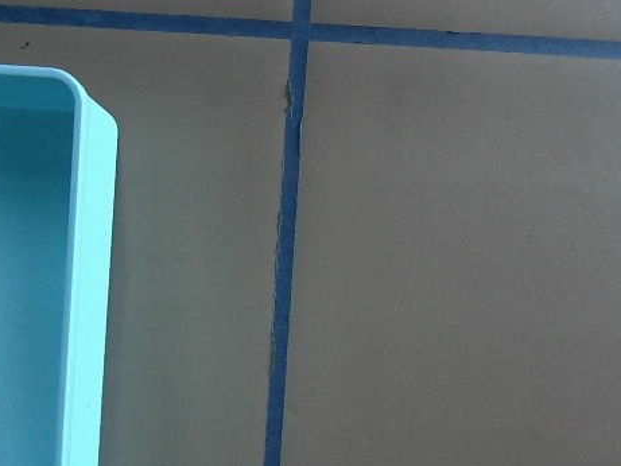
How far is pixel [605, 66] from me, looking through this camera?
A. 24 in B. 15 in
B
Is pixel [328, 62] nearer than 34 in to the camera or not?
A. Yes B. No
A
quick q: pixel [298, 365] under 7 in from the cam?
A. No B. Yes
A
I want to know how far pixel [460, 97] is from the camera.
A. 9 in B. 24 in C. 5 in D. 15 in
D
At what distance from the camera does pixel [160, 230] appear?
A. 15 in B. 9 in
A
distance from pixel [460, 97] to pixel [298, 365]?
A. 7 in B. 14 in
A
